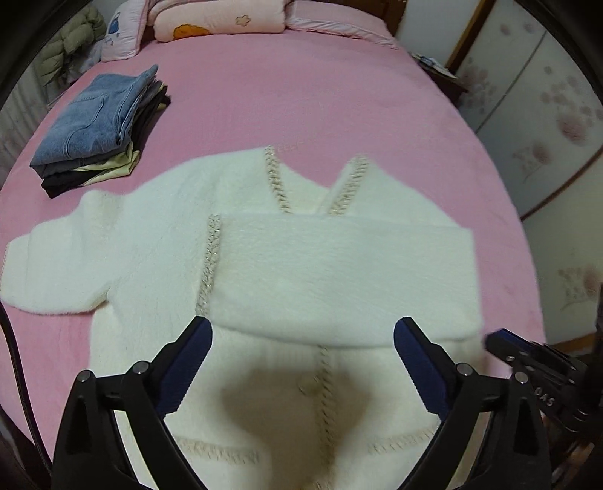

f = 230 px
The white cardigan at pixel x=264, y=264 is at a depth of 269 millimeters.
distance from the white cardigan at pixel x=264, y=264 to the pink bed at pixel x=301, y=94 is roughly 429 millimeters
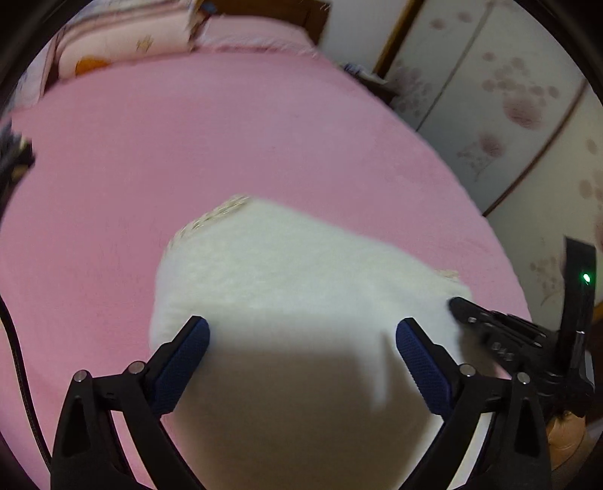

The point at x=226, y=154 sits 275 millimeters from the camera.
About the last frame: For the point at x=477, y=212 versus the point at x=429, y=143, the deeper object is the point at x=429, y=143.
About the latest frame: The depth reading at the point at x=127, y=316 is 141 millimeters.
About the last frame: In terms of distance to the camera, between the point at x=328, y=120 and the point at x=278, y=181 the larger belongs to the point at x=328, y=120.
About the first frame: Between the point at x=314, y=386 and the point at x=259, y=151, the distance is 322 millimeters.
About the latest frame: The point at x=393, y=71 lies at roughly 1256 millimeters from the camera.
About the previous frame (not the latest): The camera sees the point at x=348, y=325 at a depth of 251 millimeters.
